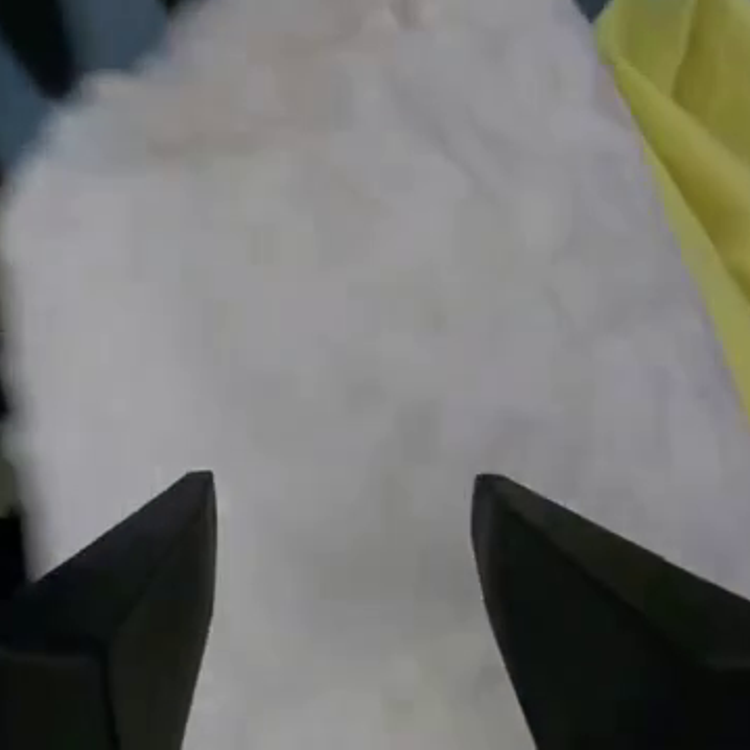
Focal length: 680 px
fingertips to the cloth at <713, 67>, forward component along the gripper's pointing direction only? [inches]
4.2in
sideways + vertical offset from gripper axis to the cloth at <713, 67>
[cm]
Right: 10.7cm, up: 7.0cm
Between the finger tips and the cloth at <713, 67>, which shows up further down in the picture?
The finger tips
